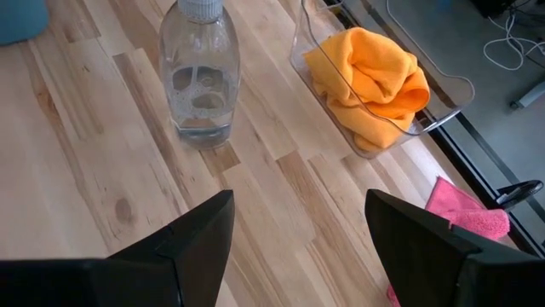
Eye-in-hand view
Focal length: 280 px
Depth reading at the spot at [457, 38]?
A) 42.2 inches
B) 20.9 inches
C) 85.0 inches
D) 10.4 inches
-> C
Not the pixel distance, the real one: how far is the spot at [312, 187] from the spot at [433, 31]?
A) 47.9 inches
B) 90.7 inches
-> B
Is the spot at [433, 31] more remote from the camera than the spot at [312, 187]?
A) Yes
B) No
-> A
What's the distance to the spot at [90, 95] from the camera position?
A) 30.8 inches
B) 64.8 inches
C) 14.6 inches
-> C
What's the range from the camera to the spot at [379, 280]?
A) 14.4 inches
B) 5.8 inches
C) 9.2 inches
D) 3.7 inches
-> A
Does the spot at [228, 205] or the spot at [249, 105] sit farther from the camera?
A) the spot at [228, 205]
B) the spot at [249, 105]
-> B
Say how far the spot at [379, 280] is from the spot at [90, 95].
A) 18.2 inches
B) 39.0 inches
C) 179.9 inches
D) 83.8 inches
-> A
